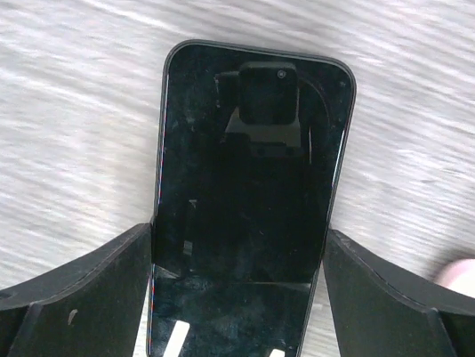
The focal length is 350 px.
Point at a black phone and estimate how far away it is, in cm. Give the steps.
Position in the image: (246, 206)
Opposite edges: (155, 202), (329, 225)
Size in pixels = sqrt((329 - 155)**2 + (225 - 202)**2) = 176 px
Actual size ~ 7.1 cm
Depth = focal length * actual size / size in pixels = 350 * 7.1 / 176 = 14.1 cm
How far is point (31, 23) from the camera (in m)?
0.133
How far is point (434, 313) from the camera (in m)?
0.063
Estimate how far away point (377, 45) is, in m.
0.131
